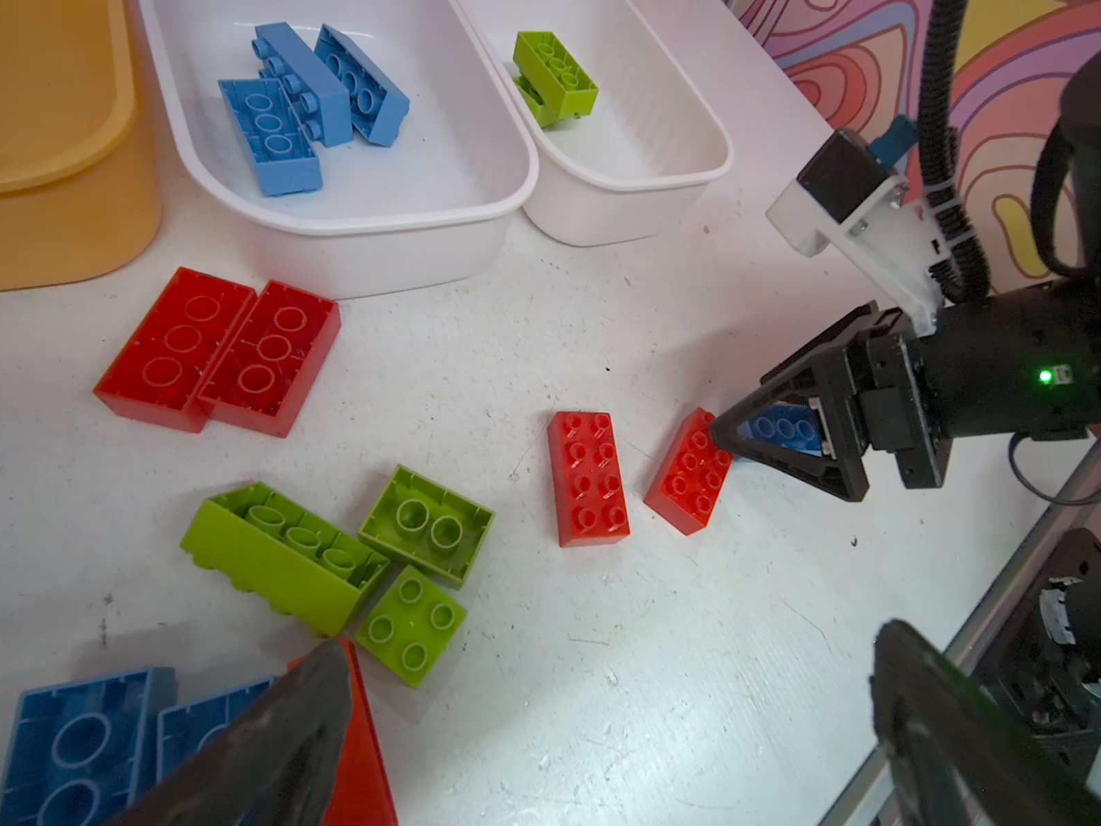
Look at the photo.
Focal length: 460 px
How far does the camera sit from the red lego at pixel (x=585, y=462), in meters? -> 0.239 m
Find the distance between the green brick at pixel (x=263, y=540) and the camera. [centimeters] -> 16.5 cm
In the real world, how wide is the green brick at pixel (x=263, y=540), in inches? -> 1.4 in
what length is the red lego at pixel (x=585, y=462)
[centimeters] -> 6.4 cm
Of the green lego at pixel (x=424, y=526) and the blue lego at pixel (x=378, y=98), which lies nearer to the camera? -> the green lego
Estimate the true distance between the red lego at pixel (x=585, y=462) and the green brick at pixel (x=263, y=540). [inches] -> 5.5 in
